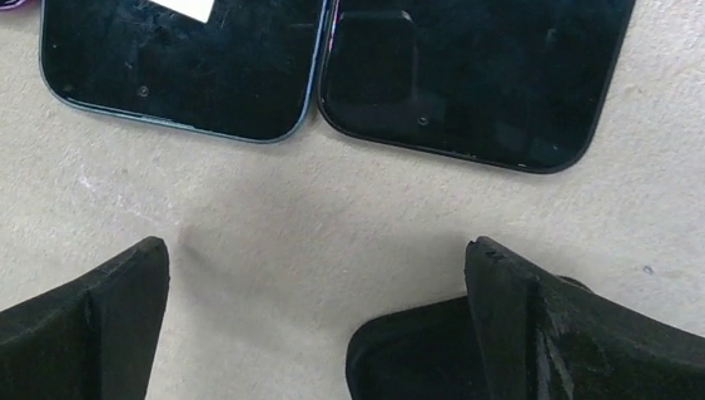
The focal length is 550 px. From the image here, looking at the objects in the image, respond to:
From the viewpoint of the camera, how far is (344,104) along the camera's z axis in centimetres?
14.0

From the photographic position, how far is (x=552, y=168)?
14.6 cm

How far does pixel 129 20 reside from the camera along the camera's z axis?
5.22 inches

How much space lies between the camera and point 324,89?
0.138m

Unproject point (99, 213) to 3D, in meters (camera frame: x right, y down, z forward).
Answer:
(-0.075, 0.004, 0.156)

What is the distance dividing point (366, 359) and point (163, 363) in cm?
6.5

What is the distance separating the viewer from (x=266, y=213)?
0.156 m

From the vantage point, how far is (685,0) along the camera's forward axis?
13.9cm

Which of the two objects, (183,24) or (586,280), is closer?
(183,24)

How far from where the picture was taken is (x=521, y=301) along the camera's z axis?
0.365ft

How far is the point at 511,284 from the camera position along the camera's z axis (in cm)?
11.7

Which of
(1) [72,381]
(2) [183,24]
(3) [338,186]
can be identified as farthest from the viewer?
(3) [338,186]

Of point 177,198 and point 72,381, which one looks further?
point 177,198

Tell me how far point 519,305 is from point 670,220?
0.228 ft

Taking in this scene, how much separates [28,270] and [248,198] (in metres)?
0.074

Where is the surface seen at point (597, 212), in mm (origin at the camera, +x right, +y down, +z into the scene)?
(67, 3, 153)

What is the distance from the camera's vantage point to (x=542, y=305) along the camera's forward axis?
101 mm

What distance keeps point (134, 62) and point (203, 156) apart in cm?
3.1

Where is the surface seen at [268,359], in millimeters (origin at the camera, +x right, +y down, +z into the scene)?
(-26, 49, 168)

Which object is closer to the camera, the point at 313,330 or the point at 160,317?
the point at 160,317

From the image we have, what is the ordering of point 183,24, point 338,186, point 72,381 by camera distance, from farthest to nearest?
point 338,186, point 183,24, point 72,381

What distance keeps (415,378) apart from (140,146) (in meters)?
0.104

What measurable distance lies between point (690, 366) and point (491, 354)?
0.068 meters
